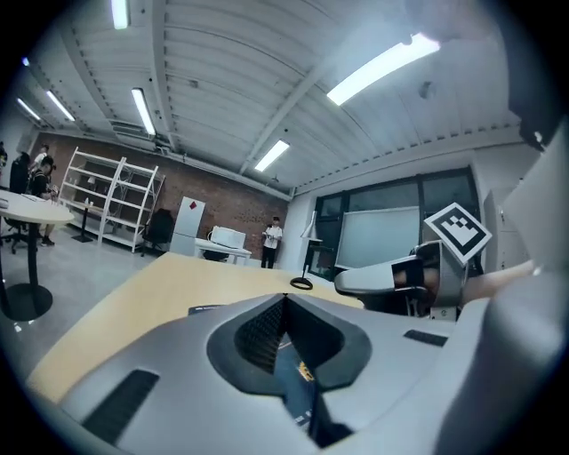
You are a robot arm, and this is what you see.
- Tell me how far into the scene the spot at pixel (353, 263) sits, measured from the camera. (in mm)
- ~2525 mm
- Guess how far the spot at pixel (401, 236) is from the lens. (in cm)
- ~184.6 cm
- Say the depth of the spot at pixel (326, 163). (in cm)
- ~272.5 cm
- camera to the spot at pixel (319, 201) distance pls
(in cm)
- ~382.0 cm
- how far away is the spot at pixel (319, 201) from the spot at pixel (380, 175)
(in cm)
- ~186.3 cm
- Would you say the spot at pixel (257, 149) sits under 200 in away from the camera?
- yes
